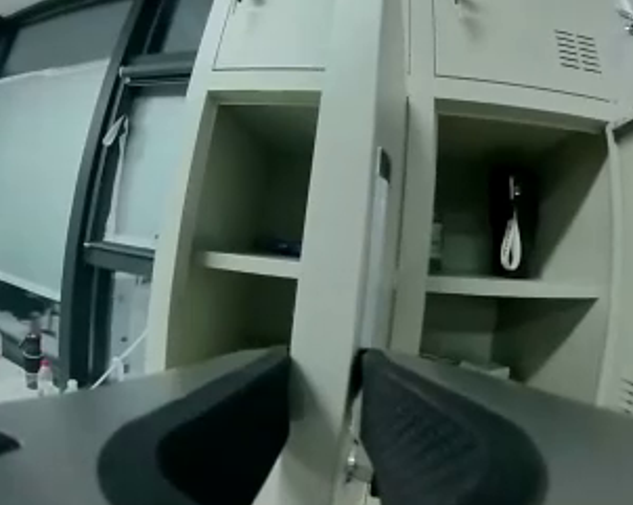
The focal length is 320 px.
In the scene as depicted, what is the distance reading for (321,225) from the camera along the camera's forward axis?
0.109 m

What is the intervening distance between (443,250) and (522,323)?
0.223 metres

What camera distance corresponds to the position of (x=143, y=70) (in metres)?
1.171

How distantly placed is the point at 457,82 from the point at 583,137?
0.233 metres

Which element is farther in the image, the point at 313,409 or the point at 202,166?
the point at 202,166

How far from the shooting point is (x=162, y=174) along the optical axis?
124.8 cm

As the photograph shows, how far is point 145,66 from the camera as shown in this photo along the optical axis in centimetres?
117.4

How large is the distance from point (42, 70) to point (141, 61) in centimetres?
96.7

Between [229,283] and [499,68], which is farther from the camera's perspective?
[229,283]

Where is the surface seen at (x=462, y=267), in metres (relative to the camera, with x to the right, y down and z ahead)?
(0.317, 0.039, 0.662)

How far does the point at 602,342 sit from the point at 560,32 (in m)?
0.420

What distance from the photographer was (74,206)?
3.948 feet

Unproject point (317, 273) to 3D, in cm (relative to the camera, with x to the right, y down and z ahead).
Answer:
(0.0, 0.7, 11.0)

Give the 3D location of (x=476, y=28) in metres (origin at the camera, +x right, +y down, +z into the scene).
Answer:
(0.209, -0.283, 0.317)

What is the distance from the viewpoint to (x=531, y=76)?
0.307 m

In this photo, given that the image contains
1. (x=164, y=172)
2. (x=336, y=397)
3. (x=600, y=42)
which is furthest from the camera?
(x=164, y=172)

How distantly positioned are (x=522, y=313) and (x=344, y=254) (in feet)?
2.035

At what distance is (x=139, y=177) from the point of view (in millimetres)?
1273

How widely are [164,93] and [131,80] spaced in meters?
0.188

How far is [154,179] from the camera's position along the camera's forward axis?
125.7 cm

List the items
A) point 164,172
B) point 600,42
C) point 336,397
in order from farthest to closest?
point 164,172
point 600,42
point 336,397

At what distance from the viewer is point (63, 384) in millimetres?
1208
